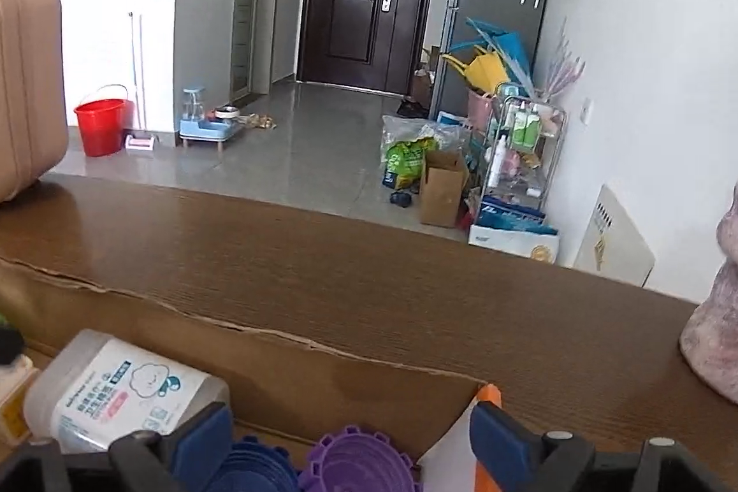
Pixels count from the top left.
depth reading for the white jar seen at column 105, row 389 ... 183 mm
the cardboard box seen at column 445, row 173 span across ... 180 mm
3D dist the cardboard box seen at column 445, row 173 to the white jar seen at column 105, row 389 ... 1926 mm
